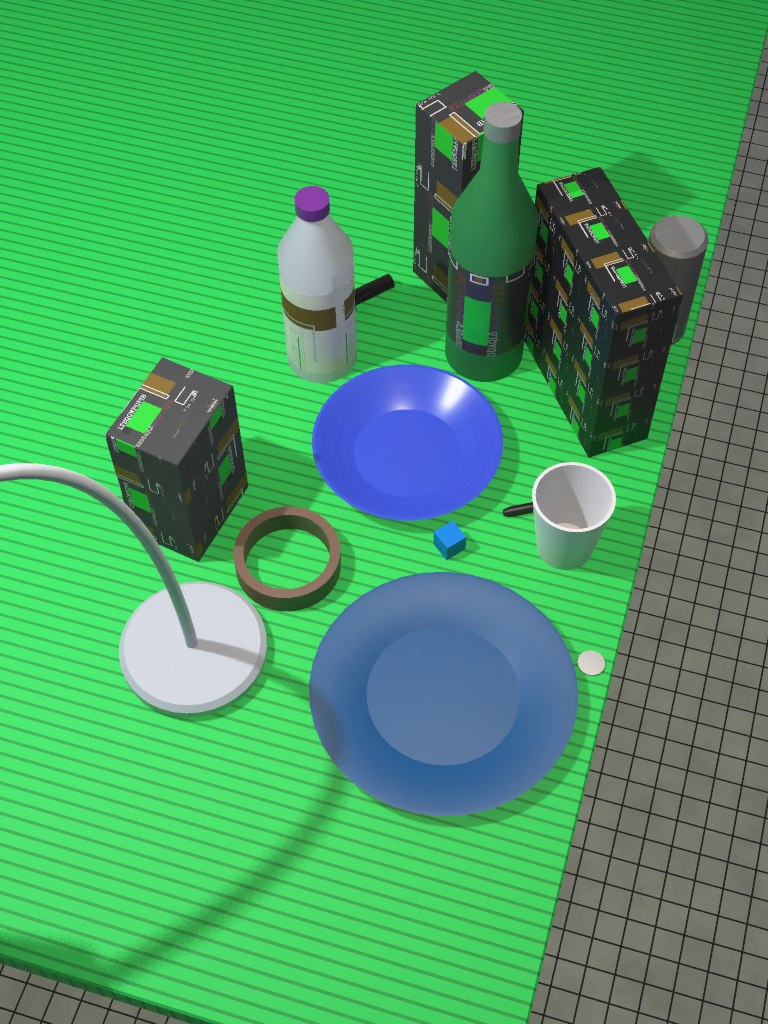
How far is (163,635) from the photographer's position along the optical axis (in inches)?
48.98

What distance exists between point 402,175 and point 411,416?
32.1 cm

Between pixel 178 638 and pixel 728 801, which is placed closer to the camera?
pixel 178 638

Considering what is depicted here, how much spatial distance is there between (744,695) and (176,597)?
1090 millimetres

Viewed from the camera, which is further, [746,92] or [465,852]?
[746,92]

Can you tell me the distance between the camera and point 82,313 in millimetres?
1460

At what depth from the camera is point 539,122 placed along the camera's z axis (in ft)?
5.26

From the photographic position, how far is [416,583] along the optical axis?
1.27 metres

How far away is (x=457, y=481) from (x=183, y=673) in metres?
0.31

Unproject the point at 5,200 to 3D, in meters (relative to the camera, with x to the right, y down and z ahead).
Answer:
(-0.399, -0.328, 1.544)

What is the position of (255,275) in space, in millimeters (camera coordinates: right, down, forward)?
(-130, -240, 1486)

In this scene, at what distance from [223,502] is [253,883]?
0.34 m

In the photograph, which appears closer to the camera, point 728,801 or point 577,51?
point 577,51

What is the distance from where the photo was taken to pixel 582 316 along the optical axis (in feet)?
4.15

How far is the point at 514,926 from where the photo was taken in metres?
1.13

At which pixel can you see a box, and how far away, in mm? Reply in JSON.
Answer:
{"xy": [599, 311], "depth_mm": 1223}

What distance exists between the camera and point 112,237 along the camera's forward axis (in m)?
1.51

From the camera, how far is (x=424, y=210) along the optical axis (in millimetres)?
1396
